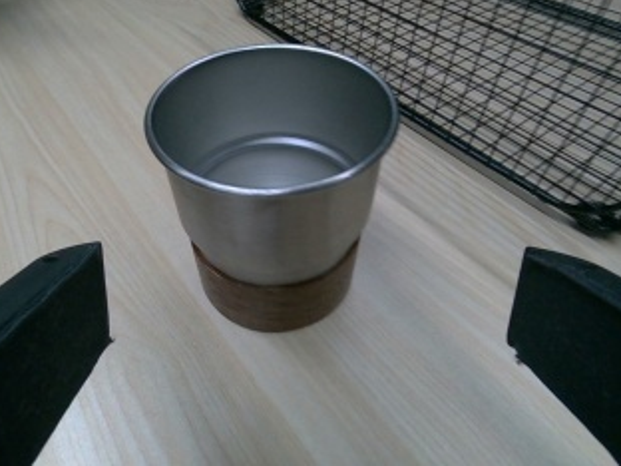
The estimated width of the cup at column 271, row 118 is 68 mm.
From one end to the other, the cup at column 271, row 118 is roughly 105 mm.
